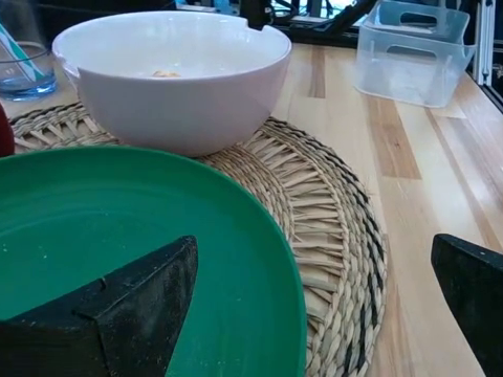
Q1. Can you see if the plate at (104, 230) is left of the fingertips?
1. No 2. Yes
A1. 2.

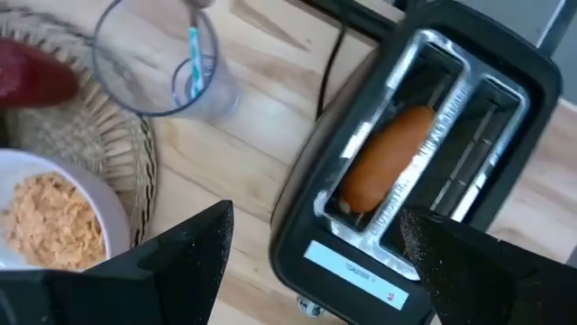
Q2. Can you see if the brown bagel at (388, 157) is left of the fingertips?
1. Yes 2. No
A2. 2.

